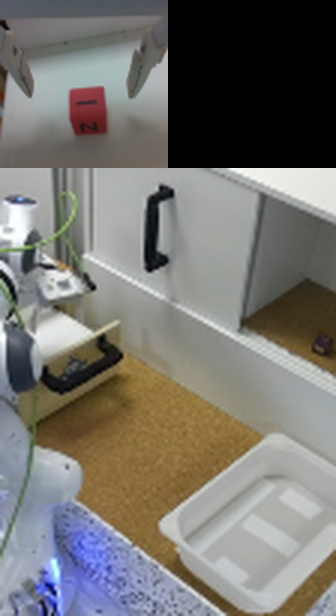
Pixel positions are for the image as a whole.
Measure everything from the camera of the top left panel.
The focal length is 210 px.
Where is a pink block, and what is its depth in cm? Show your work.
Position in the image: (87, 111)
Edge pixels: (86, 89), (89, 133)
Size in the image = √((89 - 86)² + (133 - 89)²) = 44 px
Real size ≈ 4.3 cm
Distance from the camera = focal length · real size / size in the image = 210 · 4.3 / 44 = 20.5 cm
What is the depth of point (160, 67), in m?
0.25
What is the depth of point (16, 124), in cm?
23.0
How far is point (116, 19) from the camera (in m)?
0.27
